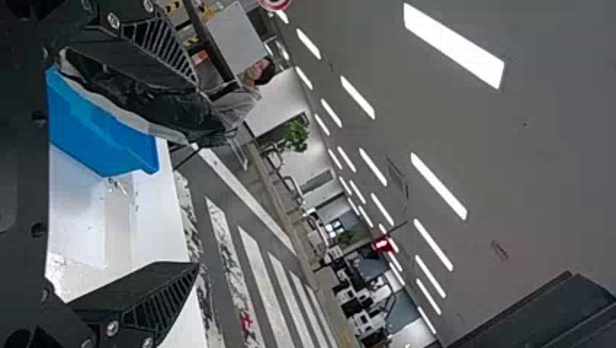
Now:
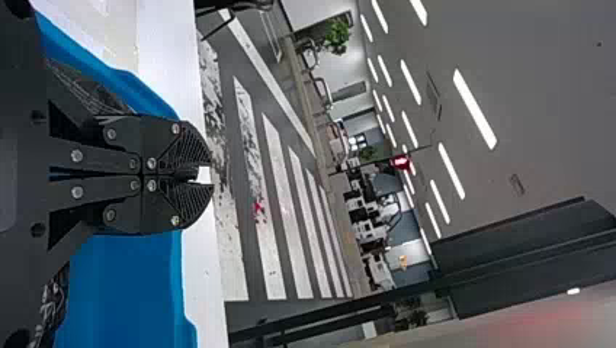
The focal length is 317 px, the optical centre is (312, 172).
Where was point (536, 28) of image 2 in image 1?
[470, 114]
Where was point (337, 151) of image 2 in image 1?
[317, 242]
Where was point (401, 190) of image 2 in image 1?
[388, 269]
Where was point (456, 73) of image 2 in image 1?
[412, 154]
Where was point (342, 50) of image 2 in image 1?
[303, 147]
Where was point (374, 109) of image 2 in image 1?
[343, 193]
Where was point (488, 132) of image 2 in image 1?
[456, 203]
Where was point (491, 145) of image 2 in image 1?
[463, 215]
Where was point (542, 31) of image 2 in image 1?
[475, 115]
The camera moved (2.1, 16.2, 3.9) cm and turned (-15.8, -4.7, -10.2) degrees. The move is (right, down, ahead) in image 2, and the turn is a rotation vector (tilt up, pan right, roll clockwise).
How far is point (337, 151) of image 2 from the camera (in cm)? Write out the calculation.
Match in image 1: (317, 242)
Lens distortion: small
Corrected for the turn = (317, 242) rotated by (15.8, 4.7, 10.2) degrees = (338, 156)
Parallax in y = 156 - 151 = 5 px, too small to triangulate
Depth ≈ 741.9 cm
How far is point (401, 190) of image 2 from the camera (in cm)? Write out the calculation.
Match in image 1: (388, 269)
Lens distortion: small
Corrected for the turn = (388, 269) rotated by (15.8, 4.7, 10.2) degrees = (401, 194)
Parallax in y = 194 - 190 = 4 px, too small to triangulate
Depth ≈ 819.0 cm
